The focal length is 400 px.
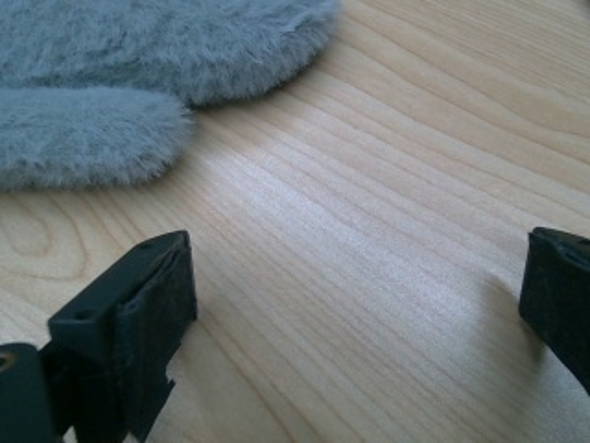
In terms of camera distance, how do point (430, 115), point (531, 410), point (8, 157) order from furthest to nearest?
1. point (430, 115)
2. point (8, 157)
3. point (531, 410)

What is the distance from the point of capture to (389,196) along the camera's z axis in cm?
11.6

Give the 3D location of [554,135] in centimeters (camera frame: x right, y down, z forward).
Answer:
(8.4, -2.8, 12.4)

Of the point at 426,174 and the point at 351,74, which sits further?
the point at 351,74

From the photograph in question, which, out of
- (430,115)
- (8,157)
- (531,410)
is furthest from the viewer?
(430,115)

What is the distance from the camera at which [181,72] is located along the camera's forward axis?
12.0 centimetres

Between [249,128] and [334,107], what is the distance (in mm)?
29

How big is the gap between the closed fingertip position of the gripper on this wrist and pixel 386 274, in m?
0.01

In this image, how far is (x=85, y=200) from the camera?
4.75 inches

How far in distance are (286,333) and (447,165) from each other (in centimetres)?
7.0

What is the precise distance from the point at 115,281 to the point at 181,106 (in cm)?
6.6

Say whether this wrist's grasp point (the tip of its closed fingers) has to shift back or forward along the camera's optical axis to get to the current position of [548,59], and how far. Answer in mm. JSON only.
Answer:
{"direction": "forward", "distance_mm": 29}

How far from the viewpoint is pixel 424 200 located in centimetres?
11.5

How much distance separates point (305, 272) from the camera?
4.18 inches

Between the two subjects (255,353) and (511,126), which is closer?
(255,353)

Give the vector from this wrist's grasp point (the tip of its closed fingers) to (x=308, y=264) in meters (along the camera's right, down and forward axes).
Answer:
(-0.013, 0.003, -0.004)

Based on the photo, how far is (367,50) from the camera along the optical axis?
0.15 m

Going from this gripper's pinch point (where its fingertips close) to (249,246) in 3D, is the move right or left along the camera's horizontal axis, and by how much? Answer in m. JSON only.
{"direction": "left", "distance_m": 0.029}

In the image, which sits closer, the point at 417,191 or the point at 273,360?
the point at 273,360

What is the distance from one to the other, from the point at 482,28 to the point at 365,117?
0.07 m

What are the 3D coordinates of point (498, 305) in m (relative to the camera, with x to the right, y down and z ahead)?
(0.052, 0.021, 0.099)

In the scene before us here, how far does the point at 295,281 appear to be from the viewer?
4.14 inches

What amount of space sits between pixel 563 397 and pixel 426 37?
0.415ft

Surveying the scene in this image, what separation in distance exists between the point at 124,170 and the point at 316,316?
0.06 m

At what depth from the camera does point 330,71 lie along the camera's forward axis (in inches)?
5.58

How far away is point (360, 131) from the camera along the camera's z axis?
128 millimetres

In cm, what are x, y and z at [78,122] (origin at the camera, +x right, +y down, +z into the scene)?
(-5.7, -2.6, 10.9)
